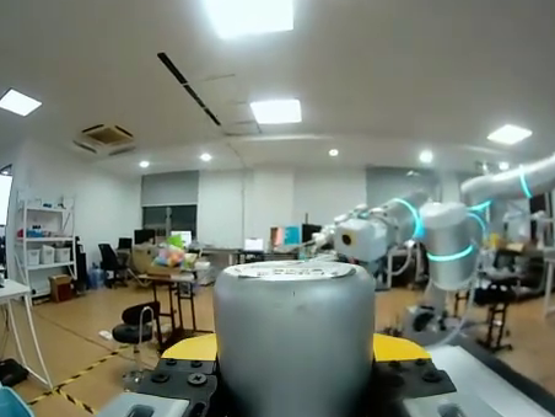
Q1. Figure out the depth difference between the surface at <280, 129> and the closer surface at <328, 324>
Round it.
A1. 375 centimeters

Q2. 2.5 centimeters — is the surface at <281, 380> closer than that to the camera?
A2. no

Q3. Would you say the grey probe seen at <295, 411> or the surface at <484, 290> is farther from the camera?
A3. the surface at <484, 290>

